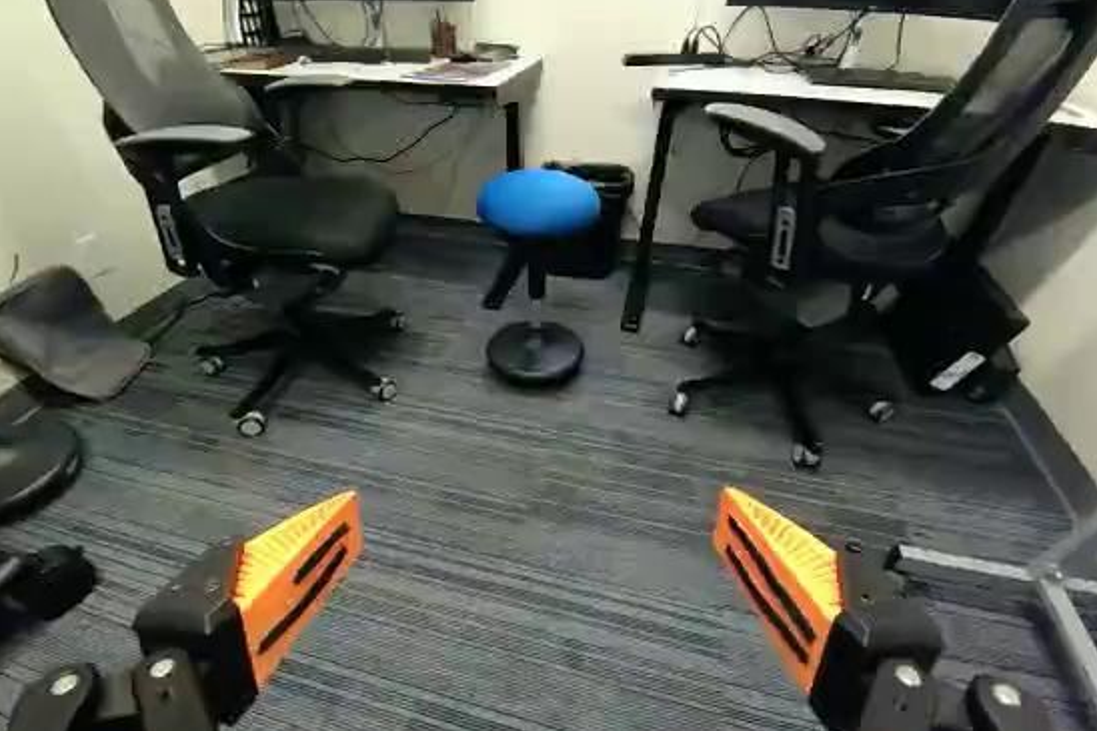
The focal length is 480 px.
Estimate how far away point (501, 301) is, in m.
1.929
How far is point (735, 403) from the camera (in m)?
1.482
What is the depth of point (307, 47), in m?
1.881
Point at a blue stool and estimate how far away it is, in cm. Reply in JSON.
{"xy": [541, 205], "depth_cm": 114.3}
